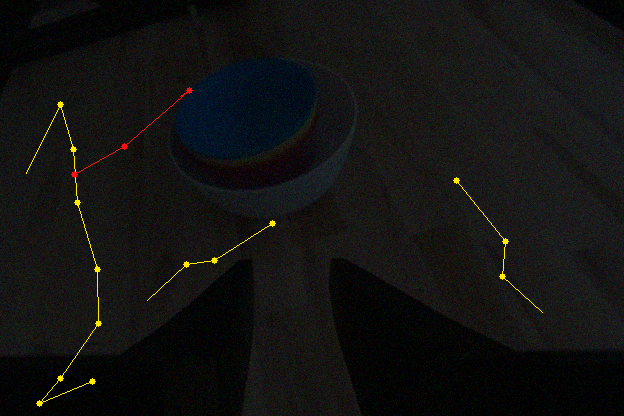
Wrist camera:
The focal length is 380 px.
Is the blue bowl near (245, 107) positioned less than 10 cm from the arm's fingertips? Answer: No
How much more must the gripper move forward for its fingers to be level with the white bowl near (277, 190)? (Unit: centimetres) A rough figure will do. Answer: 16
